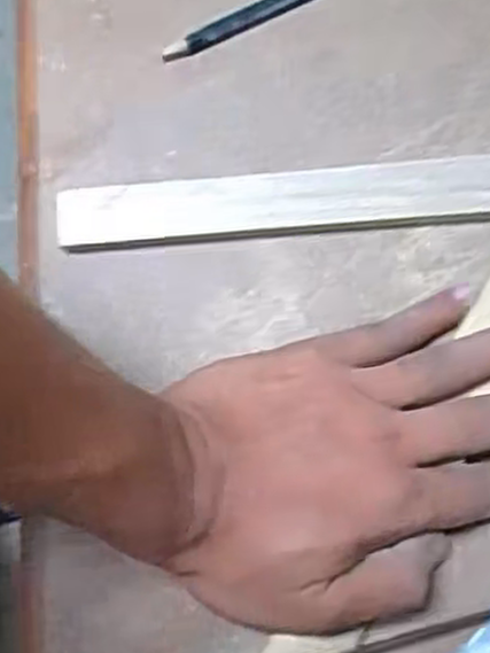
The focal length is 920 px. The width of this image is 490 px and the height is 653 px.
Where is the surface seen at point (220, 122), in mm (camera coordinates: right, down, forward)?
(-11, -87, 418)

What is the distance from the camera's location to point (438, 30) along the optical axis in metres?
0.432

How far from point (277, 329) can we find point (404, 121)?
0.108 meters

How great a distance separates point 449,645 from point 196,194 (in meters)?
0.215

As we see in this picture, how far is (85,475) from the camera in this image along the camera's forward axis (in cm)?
27.4

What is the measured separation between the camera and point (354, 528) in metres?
0.322

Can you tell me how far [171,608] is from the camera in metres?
0.362

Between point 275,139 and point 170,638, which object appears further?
point 275,139

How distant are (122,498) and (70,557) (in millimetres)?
95

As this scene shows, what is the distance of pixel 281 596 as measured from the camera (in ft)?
1.066

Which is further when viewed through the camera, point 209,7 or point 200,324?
point 209,7

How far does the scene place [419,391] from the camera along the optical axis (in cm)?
35.4

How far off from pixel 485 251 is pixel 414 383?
0.245ft

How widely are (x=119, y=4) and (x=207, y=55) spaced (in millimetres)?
48

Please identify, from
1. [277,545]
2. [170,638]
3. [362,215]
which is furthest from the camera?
[362,215]

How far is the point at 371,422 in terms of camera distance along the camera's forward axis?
345 millimetres

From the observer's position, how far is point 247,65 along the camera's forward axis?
429mm

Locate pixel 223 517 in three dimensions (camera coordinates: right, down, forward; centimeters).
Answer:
(-0.8, 7.0, 32.9)

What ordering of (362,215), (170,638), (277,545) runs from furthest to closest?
(362,215) → (170,638) → (277,545)

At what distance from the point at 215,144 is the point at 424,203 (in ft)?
0.307

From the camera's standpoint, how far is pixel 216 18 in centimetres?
43.3

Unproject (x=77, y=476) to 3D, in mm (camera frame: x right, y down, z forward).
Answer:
(-51, 46, 273)

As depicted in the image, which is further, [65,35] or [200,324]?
[65,35]
